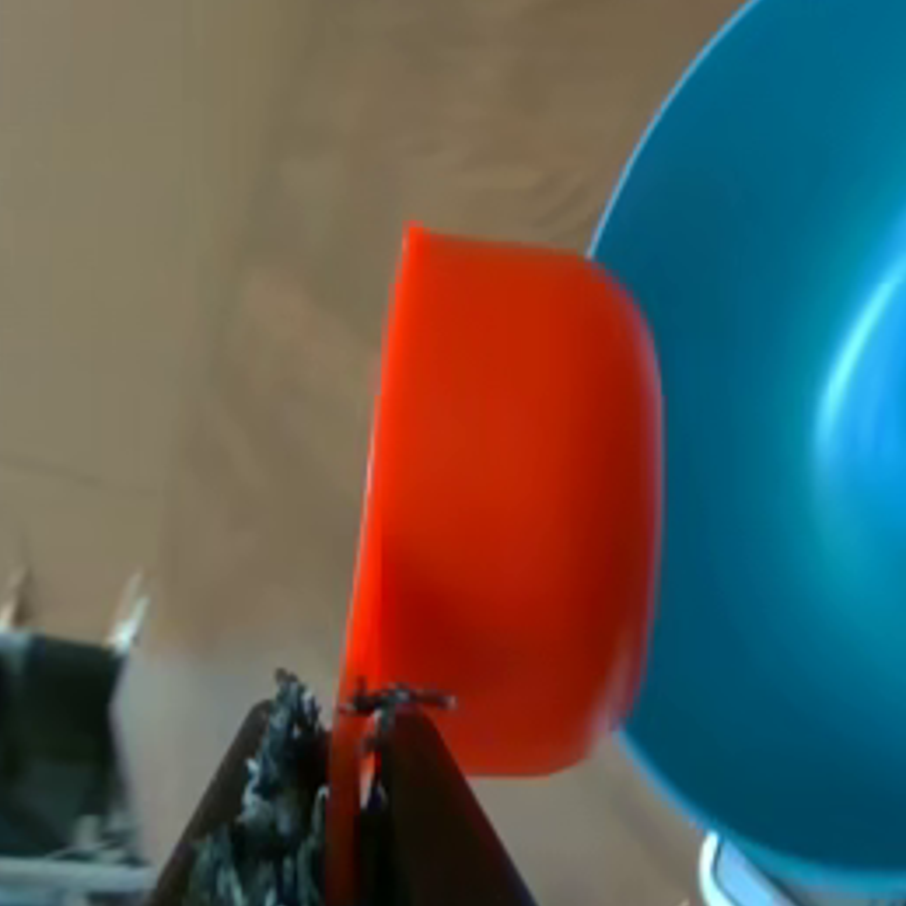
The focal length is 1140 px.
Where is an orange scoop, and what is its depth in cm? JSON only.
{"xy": [501, 596], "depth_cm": 11.2}
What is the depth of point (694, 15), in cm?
44.0
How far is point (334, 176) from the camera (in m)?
0.804
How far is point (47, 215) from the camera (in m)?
0.922
